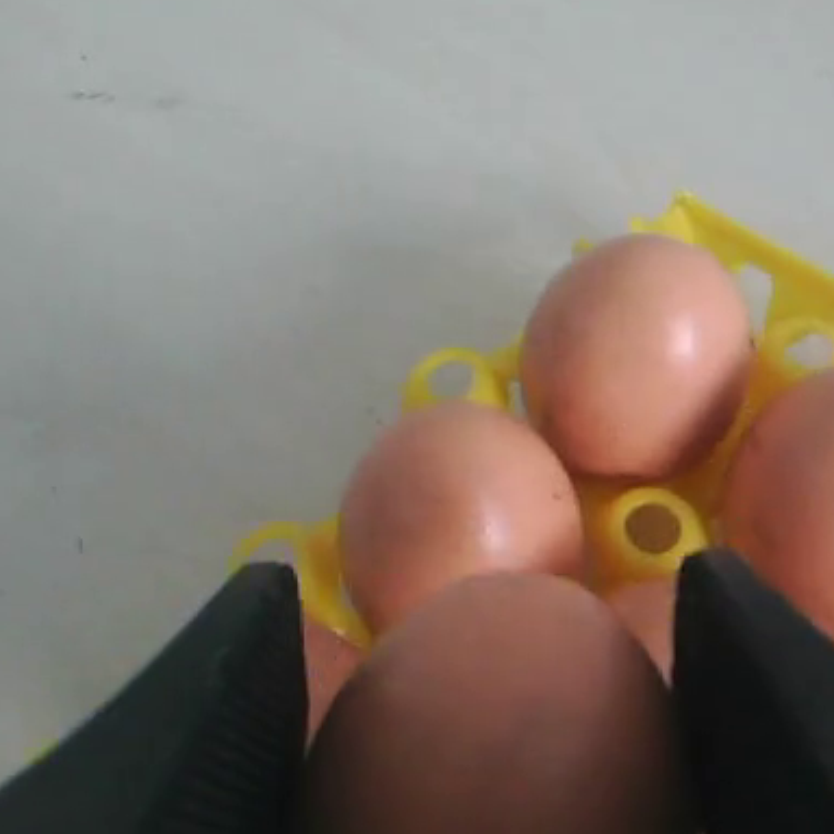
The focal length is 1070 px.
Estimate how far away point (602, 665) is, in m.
0.105
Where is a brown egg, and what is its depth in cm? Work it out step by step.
Pixel: (637, 337)
Edges: (622, 475), (649, 236)
Size in the image = sqrt((649 - 622)^2 + (475 - 236)^2) = 241 px
True size: about 4.2 cm
Depth = focal length * true size / size in the image = 1070 * 4.2 / 241 = 18.6 cm
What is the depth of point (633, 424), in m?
0.183
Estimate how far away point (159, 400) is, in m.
0.271
